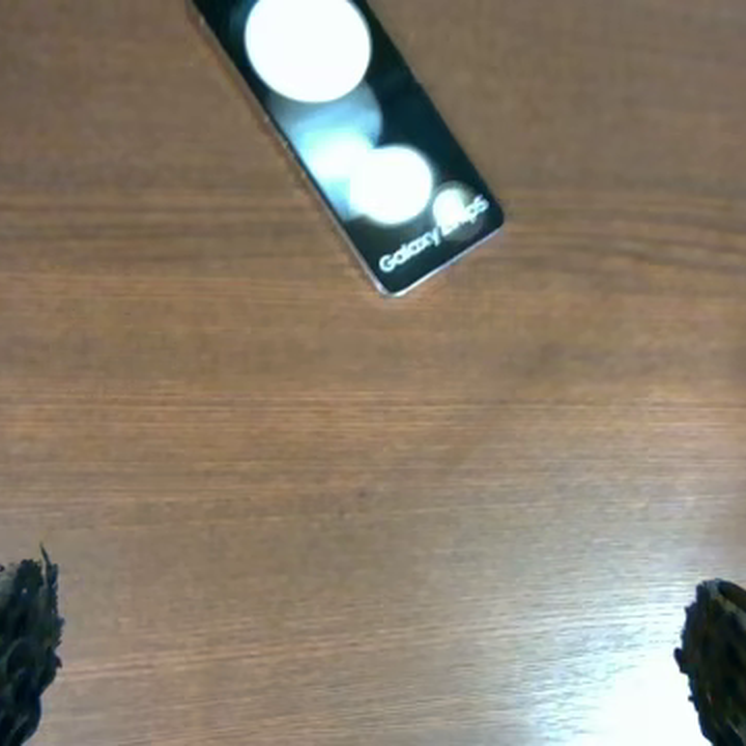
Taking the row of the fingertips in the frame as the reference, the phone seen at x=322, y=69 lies above it.
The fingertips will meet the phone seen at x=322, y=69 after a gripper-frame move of 2.8 centimetres to the left, 6.2 centimetres up and 26.1 centimetres forward.
